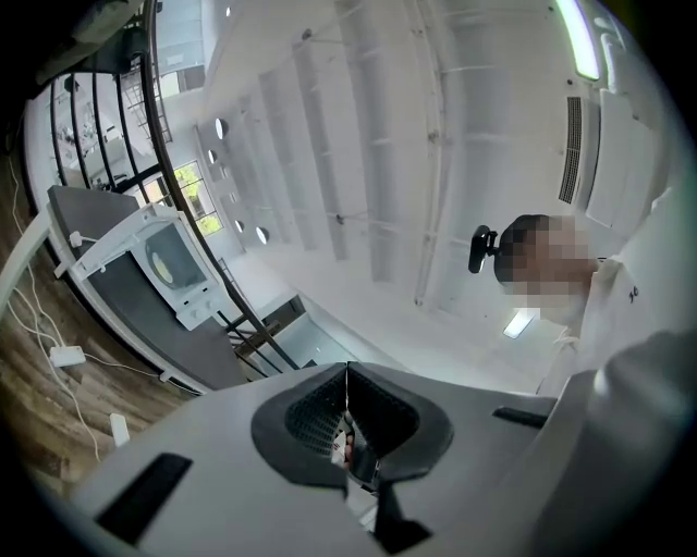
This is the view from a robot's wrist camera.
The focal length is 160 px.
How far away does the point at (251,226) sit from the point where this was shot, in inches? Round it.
221 in.
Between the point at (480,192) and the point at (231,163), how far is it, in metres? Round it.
Best guess: 6.66 m.
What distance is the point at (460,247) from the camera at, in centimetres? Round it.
Approximately 209 cm.
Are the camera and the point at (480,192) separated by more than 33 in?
Yes
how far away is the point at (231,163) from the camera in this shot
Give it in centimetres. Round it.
Depth: 409 cm.
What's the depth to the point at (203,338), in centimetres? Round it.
About 71 cm.
